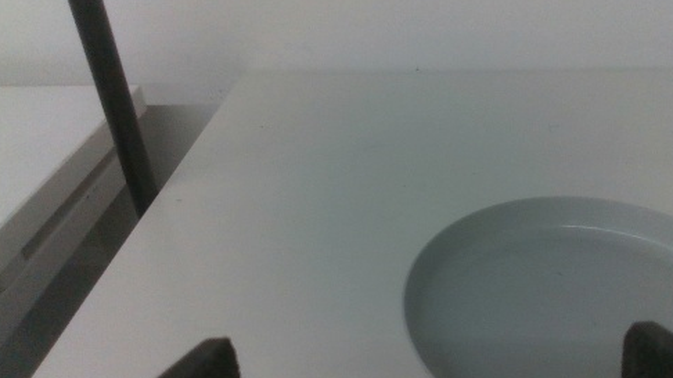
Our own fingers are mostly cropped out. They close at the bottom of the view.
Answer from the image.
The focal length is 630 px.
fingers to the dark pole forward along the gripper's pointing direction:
30.5 cm.
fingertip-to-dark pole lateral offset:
20.0 cm left.
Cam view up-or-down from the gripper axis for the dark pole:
Up.
